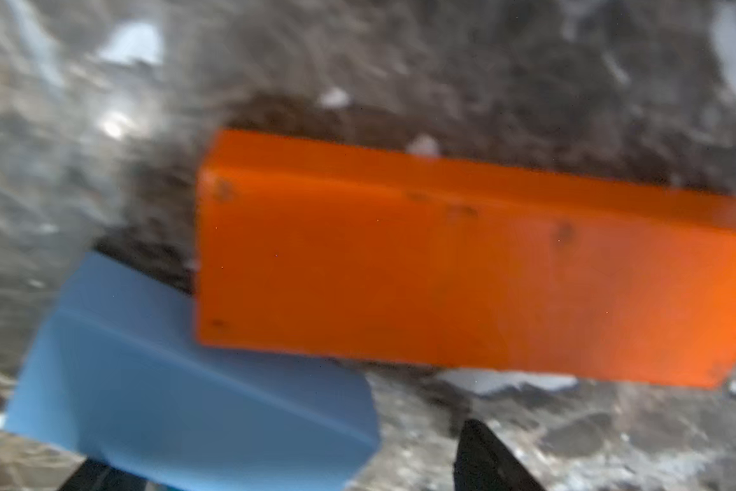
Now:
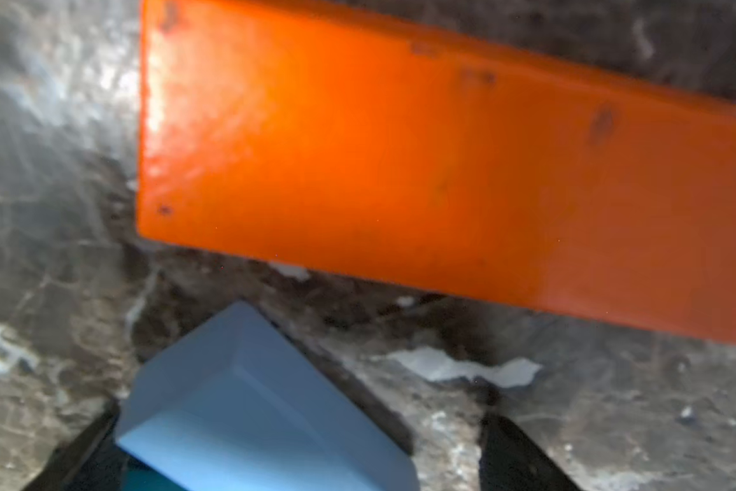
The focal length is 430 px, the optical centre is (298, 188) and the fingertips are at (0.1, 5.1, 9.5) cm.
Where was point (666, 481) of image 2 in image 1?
[731, 457]
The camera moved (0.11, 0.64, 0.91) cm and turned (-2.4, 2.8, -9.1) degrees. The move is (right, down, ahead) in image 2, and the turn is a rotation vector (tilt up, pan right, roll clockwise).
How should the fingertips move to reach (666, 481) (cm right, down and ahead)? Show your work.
Same point in image 1: (731, 457)
Lens distortion: small, but non-square pixels can throw off triangulation
Depth ≈ 10.4 cm
Right of the camera ≈ 9.0 cm
Down from the camera ≈ 6.6 cm
Offset = (right, down, depth) - fingertips = (9.0, 6.6, 10.4) - (0.1, 5.1, 9.5) = (8.9, 1.5, 0.9) cm
Between the fingers? no
